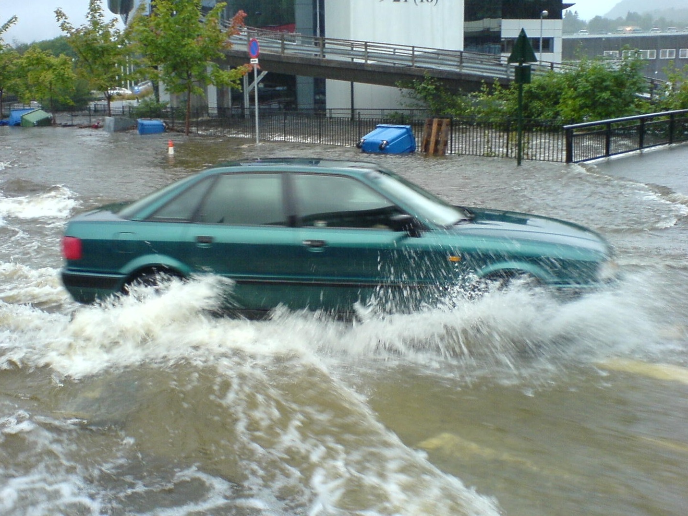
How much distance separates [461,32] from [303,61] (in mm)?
11695

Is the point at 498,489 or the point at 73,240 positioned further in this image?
the point at 73,240

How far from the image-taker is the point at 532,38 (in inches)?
2519

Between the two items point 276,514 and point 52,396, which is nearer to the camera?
point 276,514

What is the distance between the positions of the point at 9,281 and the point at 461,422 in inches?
250

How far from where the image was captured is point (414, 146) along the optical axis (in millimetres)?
24500

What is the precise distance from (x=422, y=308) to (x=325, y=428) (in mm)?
1748

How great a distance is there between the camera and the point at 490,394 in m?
5.81

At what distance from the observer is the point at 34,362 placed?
6.67m

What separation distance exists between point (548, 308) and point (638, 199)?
331 inches

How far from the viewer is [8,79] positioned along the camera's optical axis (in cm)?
5163

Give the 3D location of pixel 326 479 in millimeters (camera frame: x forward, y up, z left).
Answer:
(4550, -1243, 100)

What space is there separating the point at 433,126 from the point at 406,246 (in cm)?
1778

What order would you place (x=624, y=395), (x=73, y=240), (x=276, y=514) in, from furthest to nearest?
(x=73, y=240)
(x=624, y=395)
(x=276, y=514)

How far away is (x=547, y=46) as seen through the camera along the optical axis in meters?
65.5

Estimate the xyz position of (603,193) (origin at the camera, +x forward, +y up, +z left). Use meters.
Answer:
(14.92, 1.18, -4.76)

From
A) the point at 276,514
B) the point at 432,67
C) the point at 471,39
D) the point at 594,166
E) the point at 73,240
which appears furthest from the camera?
the point at 471,39

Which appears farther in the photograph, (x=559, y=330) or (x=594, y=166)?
(x=594, y=166)

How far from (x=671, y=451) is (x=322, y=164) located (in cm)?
378

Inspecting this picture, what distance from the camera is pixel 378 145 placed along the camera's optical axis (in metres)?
24.3

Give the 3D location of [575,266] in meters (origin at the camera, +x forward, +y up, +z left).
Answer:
(6.48, -0.07, -1.85)

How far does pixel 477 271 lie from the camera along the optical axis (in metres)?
6.49

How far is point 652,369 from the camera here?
20.4 ft
